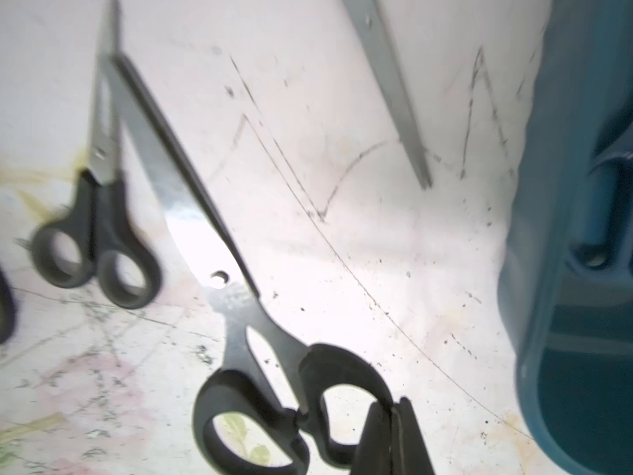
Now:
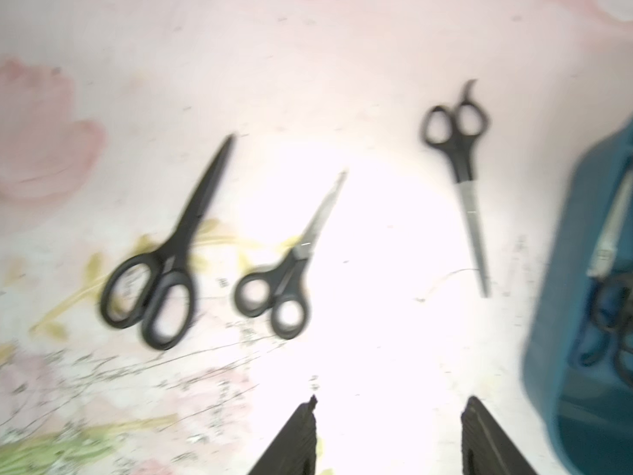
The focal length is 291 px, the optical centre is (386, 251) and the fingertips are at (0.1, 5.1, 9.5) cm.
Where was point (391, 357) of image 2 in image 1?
[298, 305]
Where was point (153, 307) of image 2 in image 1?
out of view
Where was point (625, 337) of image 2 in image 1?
out of view
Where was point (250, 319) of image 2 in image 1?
[83, 289]
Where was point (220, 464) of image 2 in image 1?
[135, 455]
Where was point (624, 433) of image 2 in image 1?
out of view
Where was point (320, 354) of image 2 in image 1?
[199, 317]
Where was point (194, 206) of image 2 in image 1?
out of view
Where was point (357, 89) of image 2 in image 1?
out of view
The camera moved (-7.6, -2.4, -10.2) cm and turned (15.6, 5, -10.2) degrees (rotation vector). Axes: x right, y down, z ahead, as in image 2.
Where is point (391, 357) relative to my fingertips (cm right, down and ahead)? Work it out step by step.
In image 1: (298, 305)
Lens distortion: small
With the camera's turn undone = (298, 305) rotated by (-15.6, -5, 10.2) degrees = (243, 375)
Disparity in x = 243 - 391 = -148 px
Pixels from centre = 243 - 386 = -143 px
Depth = (focal length * move right - pixels from centre * move ahead) / disparity = (291 * (-7.6) - (-143) * (-10.2)) / (-148) = (-2211.6 - 1458.6) / (-148) = -3670.2 / (-148) = 24.8 cm
Right of the camera ~ 0.4 cm
Down from the camera ~ 8.4 cm
Offset = (right, down, depth) - fingertips = (0.4, 8.4, 24.8) - (0.1, 5.1, 9.5) = (0.3, 3.3, 15.3) cm
Between the fingers? no
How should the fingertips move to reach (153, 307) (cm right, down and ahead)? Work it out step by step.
In image 1: out of view, so can't triangulate
Depth by eye ~ 23.5 cm
Right of the camera ~ -18.9 cm
Down from the camera ~ 4.3 cm
Offset = (right, down, depth) - fingertips = (-18.9, 4.3, 23.5) - (0.1, 5.1, 9.5) = (-19.0, -0.8, 14.0) cm
Between the fingers? no
